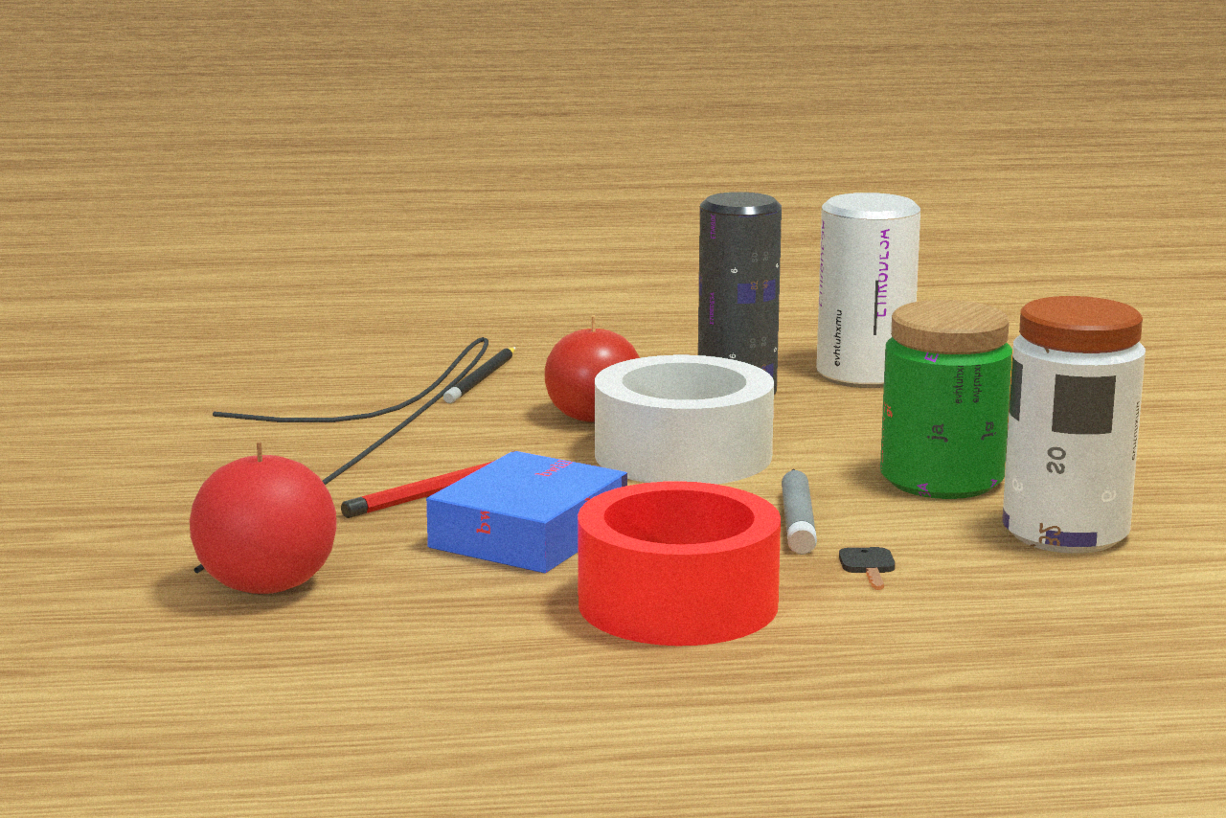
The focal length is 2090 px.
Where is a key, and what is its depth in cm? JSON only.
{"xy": [868, 562], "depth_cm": 111.1}
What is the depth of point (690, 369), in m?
1.306
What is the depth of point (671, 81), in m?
2.619
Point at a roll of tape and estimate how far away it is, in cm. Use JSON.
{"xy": [684, 427], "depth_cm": 122.1}
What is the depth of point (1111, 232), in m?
1.846
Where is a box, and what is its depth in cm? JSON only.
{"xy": [517, 510], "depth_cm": 111.2}
